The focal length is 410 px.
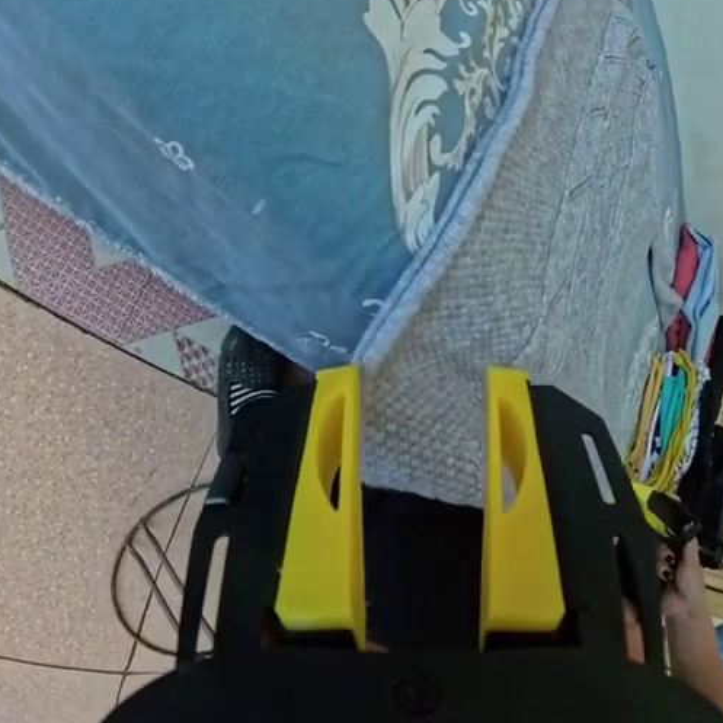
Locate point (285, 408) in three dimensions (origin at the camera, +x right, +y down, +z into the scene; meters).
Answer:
(-0.020, 0.012, 0.106)

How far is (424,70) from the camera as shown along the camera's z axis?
15.1cm

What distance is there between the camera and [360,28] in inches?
4.98

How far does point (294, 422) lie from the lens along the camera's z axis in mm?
101

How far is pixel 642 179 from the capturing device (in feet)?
1.405

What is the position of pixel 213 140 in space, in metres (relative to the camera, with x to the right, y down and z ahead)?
(-0.051, -0.074, 0.123)

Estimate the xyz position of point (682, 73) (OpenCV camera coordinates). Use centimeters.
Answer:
(63.5, -62.0, 55.0)

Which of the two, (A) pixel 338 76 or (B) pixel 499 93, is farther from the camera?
(B) pixel 499 93

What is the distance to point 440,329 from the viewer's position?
195mm

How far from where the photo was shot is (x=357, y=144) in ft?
0.461

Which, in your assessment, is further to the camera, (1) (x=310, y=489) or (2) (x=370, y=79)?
(2) (x=370, y=79)

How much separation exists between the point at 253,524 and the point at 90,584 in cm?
65.2

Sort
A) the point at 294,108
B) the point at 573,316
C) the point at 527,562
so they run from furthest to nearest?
the point at 573,316
the point at 294,108
the point at 527,562

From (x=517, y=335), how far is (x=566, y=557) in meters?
0.187

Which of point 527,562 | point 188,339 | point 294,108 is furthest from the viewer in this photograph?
point 188,339

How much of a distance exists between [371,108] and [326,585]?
154 mm

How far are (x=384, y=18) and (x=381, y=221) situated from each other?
0.087 meters

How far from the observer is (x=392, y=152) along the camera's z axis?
14.9 cm

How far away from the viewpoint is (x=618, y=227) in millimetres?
371

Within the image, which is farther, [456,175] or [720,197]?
[720,197]

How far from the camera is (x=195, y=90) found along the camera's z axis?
10.9cm

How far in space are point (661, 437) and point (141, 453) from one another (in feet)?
2.988

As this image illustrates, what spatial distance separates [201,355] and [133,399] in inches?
4.56
